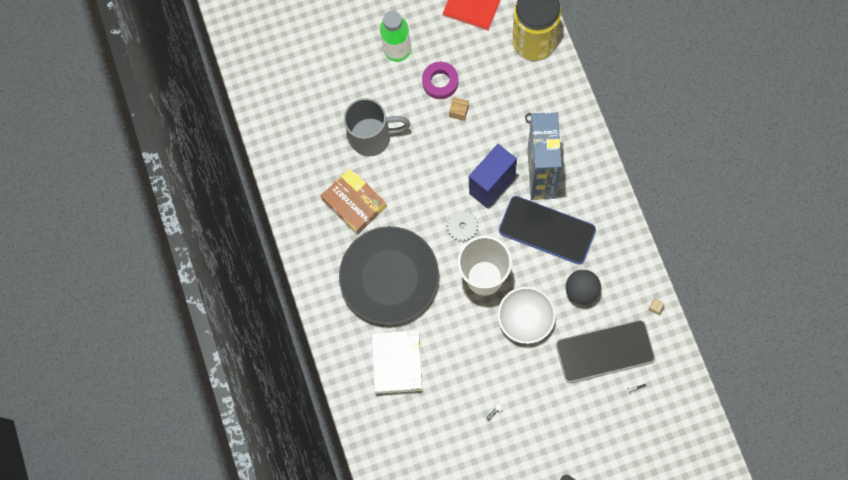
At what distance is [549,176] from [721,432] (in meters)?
0.479

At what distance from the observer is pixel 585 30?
2746 millimetres

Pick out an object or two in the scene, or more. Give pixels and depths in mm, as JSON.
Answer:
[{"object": "block", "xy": [459, 109], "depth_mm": 1975}]

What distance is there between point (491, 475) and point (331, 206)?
0.501m

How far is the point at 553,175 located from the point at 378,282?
0.336 m

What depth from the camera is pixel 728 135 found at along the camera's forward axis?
2.667 meters

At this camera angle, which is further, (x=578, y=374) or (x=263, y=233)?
(x=263, y=233)

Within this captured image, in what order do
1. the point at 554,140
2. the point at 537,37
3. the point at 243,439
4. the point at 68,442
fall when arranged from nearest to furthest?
1. the point at 243,439
2. the point at 554,140
3. the point at 537,37
4. the point at 68,442

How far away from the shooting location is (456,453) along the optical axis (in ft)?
6.110

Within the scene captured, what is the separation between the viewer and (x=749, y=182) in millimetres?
2638

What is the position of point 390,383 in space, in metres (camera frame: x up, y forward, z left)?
(-0.225, 1.866, 0.052)

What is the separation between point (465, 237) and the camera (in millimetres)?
1936

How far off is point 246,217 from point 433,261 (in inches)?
28.53

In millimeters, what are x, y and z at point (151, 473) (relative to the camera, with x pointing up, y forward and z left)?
(-498, 2541, 581)

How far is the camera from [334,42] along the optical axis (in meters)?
2.045

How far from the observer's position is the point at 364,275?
193.6 centimetres

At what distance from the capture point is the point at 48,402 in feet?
8.497
